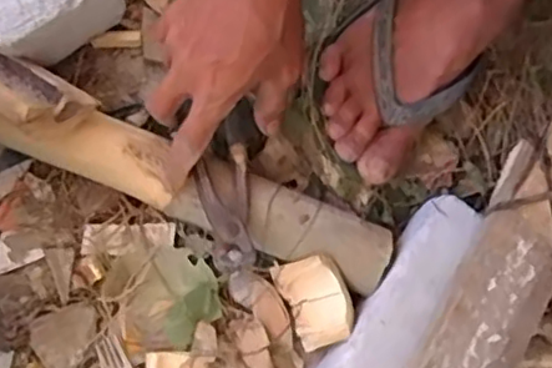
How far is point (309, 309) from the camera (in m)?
0.538
